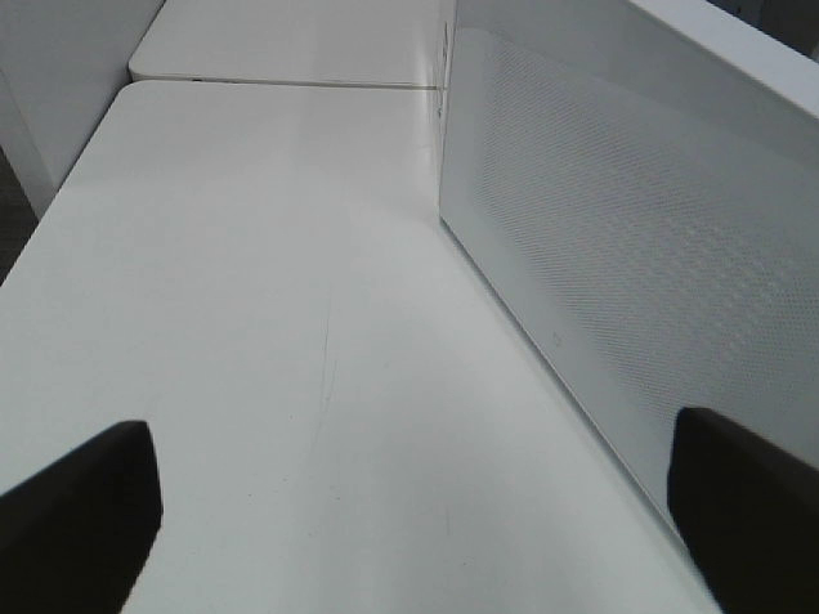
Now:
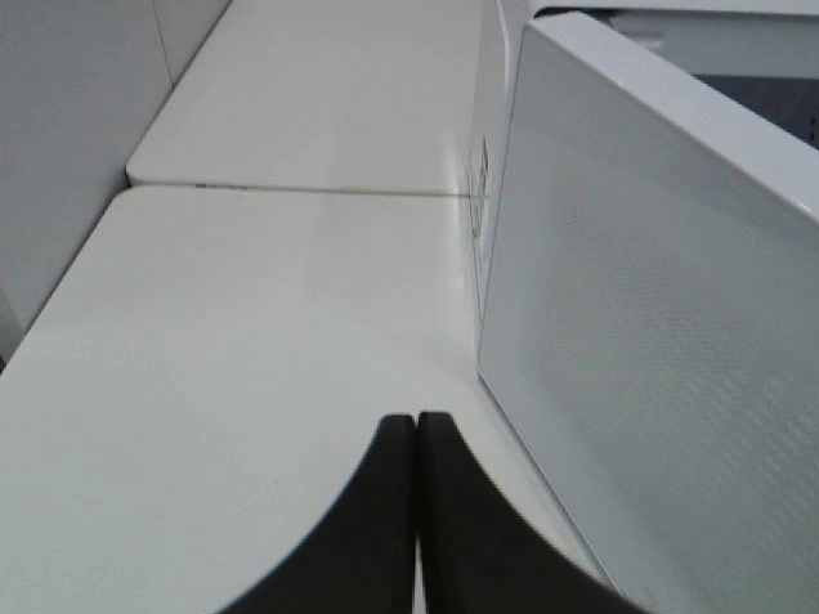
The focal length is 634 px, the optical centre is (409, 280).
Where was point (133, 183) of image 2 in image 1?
[135, 78]
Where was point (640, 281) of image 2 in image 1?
[547, 88]
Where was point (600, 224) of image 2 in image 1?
[521, 50]
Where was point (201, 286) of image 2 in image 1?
[204, 158]
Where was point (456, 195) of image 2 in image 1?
[425, 87]
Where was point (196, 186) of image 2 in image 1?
[192, 80]
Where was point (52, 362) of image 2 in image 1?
[82, 215]
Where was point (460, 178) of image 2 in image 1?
[428, 73]
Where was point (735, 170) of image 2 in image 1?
out of view
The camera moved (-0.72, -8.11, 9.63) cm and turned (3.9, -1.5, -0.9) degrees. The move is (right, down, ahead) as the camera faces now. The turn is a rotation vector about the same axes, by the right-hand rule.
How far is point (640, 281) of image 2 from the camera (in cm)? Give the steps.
Same point in image 1: (547, 88)
Lens distortion: small
Corrected for the turn = (547, 88) rotated by (-3.9, 1.5, 0.9) degrees = (564, 135)
Shift in y = 135 - 281 = -146 px
Pixels from centre = 135 - 280 = -145 px
Depth = (focal length × move down - pixels from centre × move ahead) / shift = (634 × (-8.11) - (-145) × 9.63) / (-146) = (-5141.74 - (-1396.35)) / (-146) = -3745.39 / (-146) = 25.7 cm
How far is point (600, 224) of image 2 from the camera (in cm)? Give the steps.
Same point in image 1: (521, 50)
Lens distortion: small
Corrected for the turn = (521, 50) rotated by (-3.9, 1.5, 0.9) degrees = (539, 99)
Shift in y = 99 - 224 = -125 px
Pixels from centre = 99 - 280 = -181 px
Depth = (focal length × move down - pixels from centre × move ahead) / shift = (634 × (-8.11) - (-181) × 9.63) / (-125) = (-5141.74 - (-1743.03)) / (-125) = -3398.71 / (-125) = 27.2 cm
